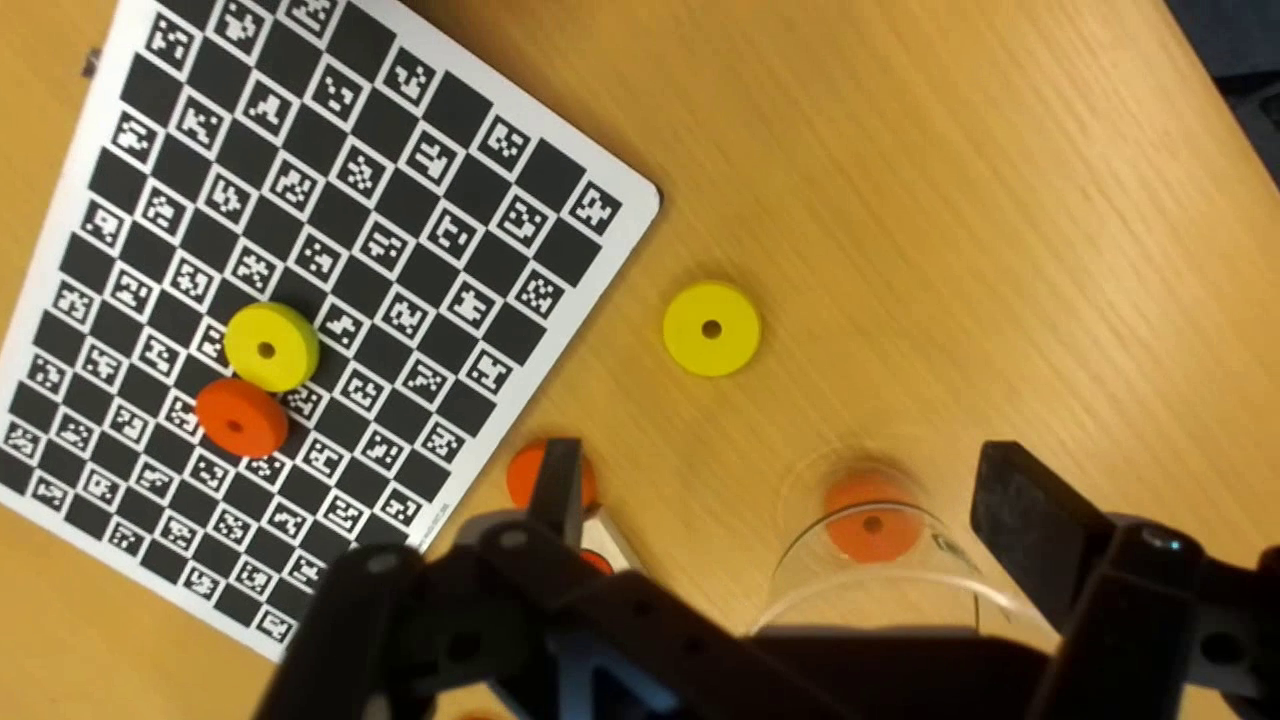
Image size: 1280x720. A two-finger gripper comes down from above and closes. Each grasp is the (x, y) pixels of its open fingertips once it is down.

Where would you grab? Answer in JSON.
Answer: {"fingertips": [[727, 560], [1001, 542]]}

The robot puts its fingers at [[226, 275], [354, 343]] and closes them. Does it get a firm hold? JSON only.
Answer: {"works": false, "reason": "slips"}

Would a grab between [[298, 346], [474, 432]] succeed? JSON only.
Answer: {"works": false, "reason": "finger_hits_object"}

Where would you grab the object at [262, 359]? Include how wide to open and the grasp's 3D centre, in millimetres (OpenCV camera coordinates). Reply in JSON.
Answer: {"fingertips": [[202, 349], [326, 411]], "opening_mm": 56, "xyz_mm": [-156, 6, 304]}

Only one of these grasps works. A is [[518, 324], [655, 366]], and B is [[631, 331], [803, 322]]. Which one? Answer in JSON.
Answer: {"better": "B", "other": "misses"}

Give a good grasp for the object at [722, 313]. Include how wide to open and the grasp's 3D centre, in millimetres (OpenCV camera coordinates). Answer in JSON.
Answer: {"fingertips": [[643, 303], [788, 345]], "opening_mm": 58, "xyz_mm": [28, -16, 281]}

